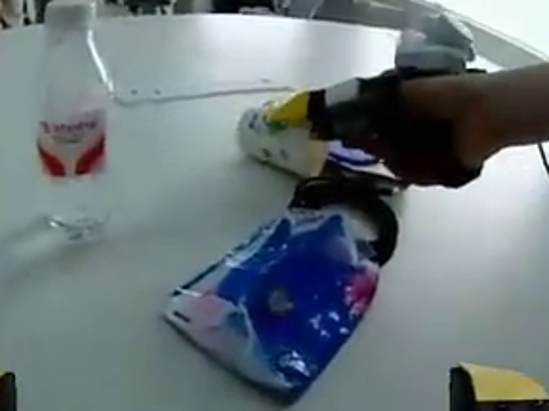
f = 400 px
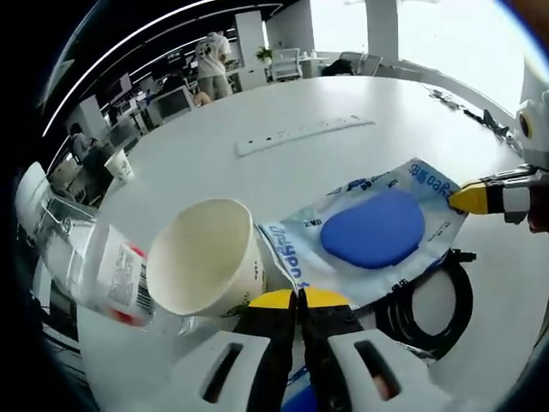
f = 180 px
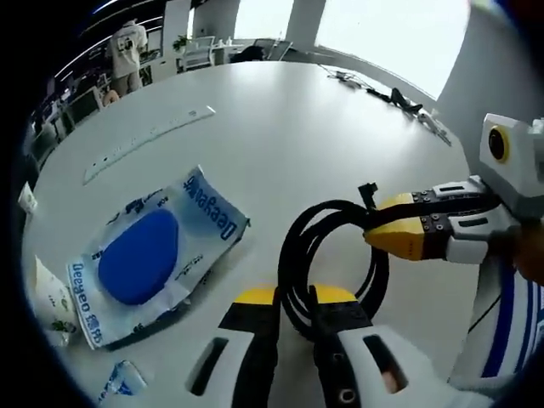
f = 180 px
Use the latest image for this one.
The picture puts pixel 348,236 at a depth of 18 cm.
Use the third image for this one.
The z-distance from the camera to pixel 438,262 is 18 cm.
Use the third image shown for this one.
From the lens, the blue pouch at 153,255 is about 12 cm away.
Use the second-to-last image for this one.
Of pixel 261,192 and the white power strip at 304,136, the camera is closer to pixel 261,192.
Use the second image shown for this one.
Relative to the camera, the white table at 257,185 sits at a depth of 23 cm.
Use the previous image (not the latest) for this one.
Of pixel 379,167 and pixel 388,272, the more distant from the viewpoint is pixel 379,167.
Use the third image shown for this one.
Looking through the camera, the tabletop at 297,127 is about 29 cm away.
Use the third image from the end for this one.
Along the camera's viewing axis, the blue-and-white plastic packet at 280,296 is 25 cm out.
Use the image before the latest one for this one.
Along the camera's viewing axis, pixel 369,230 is 15 cm out.
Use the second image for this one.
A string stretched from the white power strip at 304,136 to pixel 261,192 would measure 15 cm.
